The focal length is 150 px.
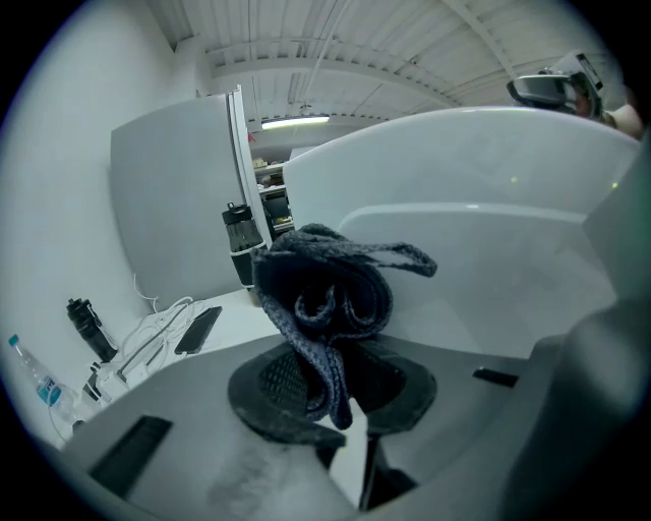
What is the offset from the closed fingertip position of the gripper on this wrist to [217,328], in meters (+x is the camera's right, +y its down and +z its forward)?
(-0.276, 0.129, 0.200)

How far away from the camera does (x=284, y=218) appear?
284.9 centimetres

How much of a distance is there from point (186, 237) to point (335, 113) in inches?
151.46

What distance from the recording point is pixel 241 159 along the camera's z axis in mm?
453

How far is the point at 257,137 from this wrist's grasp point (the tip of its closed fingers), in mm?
3958

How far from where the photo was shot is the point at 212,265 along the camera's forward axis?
476 millimetres

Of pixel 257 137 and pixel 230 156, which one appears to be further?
pixel 257 137

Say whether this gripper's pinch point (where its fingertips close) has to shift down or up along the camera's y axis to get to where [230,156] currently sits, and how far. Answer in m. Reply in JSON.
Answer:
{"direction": "up", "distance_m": 0.396}

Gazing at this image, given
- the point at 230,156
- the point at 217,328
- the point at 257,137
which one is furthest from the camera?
the point at 257,137

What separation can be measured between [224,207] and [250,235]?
248 millimetres

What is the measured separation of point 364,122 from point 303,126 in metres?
1.493

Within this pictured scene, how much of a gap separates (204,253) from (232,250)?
0.245m

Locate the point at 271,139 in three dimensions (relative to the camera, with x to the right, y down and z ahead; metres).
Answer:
(-1.206, -2.522, 2.808)

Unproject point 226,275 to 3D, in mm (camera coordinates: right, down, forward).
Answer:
(-367, 78, 505)

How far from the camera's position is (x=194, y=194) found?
40.4 centimetres

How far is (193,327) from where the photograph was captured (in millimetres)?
308

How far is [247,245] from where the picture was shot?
32.9 cm

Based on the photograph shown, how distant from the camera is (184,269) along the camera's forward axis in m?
0.431

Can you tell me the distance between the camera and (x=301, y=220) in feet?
0.394

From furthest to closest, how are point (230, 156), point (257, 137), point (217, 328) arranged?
point (257, 137) → point (230, 156) → point (217, 328)

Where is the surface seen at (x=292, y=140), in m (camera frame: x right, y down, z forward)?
(-0.754, -2.562, 2.957)

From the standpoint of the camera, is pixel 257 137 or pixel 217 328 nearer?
pixel 217 328

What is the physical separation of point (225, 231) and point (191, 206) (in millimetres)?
149

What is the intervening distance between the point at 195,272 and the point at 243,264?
11.94 inches

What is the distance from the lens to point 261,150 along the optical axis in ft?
9.598
